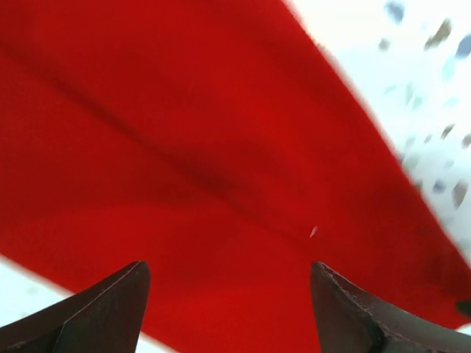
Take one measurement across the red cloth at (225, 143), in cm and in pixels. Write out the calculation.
Physical size ≈ 17.1 cm
Edge pixels: (152, 272), (295, 21)
Apparent size = sqrt((295 - 152)^2 + (272 - 21)^2) = 289 px
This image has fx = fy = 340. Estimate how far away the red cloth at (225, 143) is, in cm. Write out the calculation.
Distance = focal length * physical size / apparent size = 340 * 17.1 / 289 = 20.1 cm
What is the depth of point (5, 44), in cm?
15.5
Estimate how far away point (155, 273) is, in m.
0.22
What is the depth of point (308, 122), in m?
0.20
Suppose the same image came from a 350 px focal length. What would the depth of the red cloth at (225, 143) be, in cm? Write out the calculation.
Distance = focal length * physical size / apparent size = 350 * 17.1 / 289 = 20.7 cm
